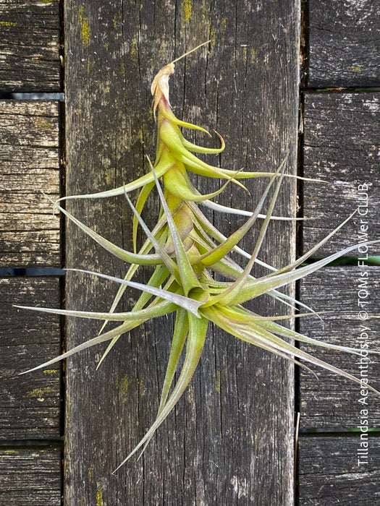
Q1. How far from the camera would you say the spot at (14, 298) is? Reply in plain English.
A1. That's 29 centimetres.

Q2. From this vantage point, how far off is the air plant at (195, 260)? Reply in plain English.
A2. About 22 centimetres.

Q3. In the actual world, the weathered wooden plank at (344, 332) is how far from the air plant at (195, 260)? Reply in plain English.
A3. They're about 12 centimetres apart.

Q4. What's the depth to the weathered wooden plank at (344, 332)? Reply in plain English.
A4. The depth is 30 centimetres.

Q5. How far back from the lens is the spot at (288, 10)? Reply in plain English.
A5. Roughly 28 centimetres.

